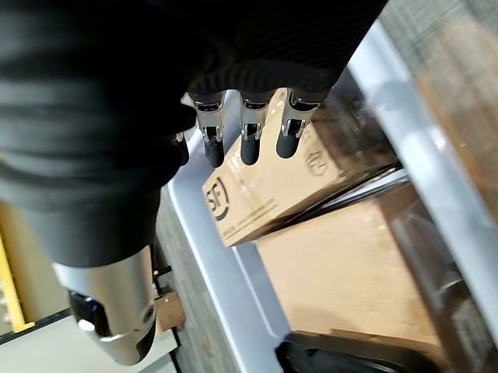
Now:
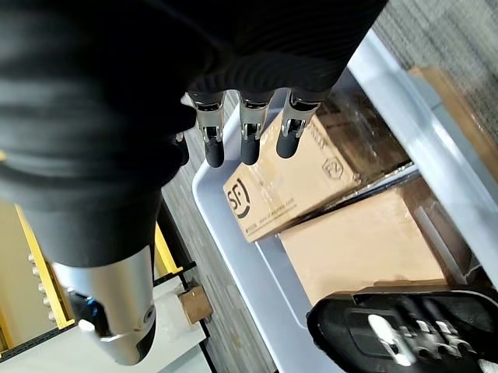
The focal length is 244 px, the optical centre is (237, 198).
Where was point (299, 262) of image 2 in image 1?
[276, 269]
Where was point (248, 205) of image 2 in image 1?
[227, 206]
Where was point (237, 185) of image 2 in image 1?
[217, 184]
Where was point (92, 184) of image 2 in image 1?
on the gripper
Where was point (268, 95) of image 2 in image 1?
on the gripper
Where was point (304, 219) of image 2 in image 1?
[284, 224]
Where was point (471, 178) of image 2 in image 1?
[460, 183]
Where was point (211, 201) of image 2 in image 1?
[188, 201]
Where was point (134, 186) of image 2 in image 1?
on the gripper
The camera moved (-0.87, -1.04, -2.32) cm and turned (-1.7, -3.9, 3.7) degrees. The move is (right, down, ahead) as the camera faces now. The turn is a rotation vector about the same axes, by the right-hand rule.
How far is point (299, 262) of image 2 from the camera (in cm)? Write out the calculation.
Match in image 1: (276, 269)
Lens distortion: small
Corrected for the turn = (276, 269) rotated by (1.7, 3.9, -3.7) degrees = (297, 259)
Shift in y = 259 - 262 = -3 px, too small to triangulate
Estimated depth ≈ 44.0 cm
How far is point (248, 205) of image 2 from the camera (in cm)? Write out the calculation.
Match in image 1: (227, 206)
Lens distortion: small
Corrected for the turn = (227, 206) rotated by (1.7, 3.9, -3.7) degrees = (244, 199)
Shift in y = 199 - 205 = -6 px, too small to triangulate
Estimated depth ≈ 45.5 cm
